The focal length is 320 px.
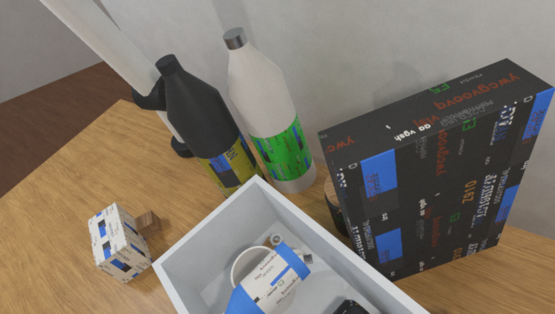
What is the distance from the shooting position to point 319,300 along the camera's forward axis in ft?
1.534

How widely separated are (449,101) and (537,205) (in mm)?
486

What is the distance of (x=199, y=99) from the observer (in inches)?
18.03

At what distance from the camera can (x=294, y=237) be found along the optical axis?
1.801 ft

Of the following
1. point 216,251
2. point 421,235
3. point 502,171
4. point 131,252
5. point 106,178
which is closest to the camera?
point 502,171

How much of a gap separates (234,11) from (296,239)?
1.613 ft

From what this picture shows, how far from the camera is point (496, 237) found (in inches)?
16.76

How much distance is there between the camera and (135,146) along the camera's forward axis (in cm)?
89.6

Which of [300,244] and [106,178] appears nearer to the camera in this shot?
[300,244]

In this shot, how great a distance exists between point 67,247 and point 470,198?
78.2cm

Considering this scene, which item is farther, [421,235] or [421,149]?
[421,235]

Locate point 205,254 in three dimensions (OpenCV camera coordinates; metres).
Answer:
(-0.112, 0.152, 0.502)

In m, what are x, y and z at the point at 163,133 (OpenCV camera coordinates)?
(-0.317, -0.067, 0.895)

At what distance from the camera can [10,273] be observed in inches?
28.06

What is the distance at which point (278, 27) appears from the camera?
0.649 m

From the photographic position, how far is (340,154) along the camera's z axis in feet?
0.913

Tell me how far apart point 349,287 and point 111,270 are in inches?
16.03

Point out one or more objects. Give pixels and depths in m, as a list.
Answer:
- box [118,244]: 0.558 m
- bottle [207,127]: 0.475 m
